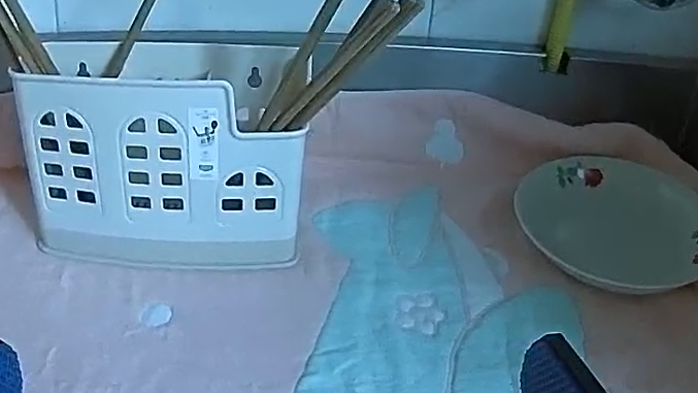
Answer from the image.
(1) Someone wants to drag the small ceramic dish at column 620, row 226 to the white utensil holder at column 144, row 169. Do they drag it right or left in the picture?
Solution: left
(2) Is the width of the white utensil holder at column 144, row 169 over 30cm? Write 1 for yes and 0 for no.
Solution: 0
